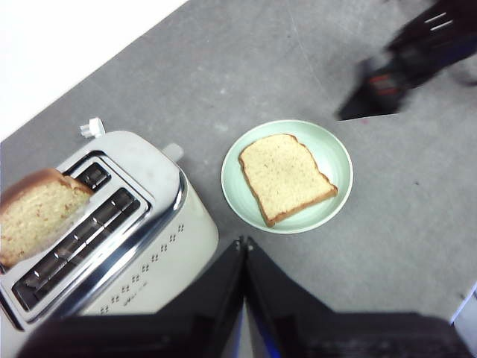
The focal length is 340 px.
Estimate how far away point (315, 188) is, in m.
0.494
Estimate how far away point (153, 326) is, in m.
0.055
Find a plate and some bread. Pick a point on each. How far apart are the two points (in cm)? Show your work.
Plate: pixel (329, 151), depth ≈ 52.4 cm
Bread: pixel (285, 180), depth ≈ 50.7 cm
Gap in the image plane ≈ 8.3 cm
Depth gap = 52.4 - 50.7 = 1.7 cm
Distance = √(gap in the image plane² + depth gap²) = √(8.3² + 1.7²) = 8.5 cm
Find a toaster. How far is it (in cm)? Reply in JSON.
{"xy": [143, 238], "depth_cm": 33.2}
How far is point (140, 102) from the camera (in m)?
0.664
